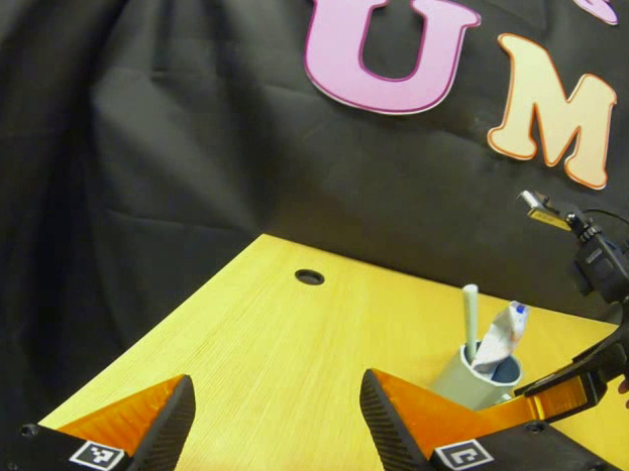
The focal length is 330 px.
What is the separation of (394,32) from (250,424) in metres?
0.690

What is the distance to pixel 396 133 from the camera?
55.4cm

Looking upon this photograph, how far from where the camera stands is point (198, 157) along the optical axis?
59.6 cm

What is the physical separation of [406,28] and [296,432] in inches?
27.62

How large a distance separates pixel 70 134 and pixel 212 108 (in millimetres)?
308

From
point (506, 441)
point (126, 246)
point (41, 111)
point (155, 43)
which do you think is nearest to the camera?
point (506, 441)

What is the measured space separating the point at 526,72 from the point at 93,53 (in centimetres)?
87.4

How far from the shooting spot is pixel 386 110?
537 mm

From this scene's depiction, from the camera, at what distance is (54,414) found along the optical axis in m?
0.165

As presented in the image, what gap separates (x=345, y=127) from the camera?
56.2cm

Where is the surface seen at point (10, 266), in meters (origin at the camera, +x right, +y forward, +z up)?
(-0.567, 0.404, -0.065)

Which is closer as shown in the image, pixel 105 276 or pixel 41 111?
pixel 41 111

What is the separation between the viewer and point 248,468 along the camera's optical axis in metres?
0.196

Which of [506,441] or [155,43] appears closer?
[506,441]

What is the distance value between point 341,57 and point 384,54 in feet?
0.257

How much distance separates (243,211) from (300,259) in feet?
0.538

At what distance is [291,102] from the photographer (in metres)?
0.552

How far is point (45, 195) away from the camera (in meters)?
0.468

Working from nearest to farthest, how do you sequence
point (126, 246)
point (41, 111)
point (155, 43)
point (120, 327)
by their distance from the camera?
point (41, 111) < point (155, 43) < point (126, 246) < point (120, 327)

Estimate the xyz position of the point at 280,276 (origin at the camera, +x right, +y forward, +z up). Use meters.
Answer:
(-0.057, 0.539, -0.079)

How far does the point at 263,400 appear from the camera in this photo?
0.914 feet

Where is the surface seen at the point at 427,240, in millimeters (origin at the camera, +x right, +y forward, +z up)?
(231, 632, -11)

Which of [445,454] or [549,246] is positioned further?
[549,246]
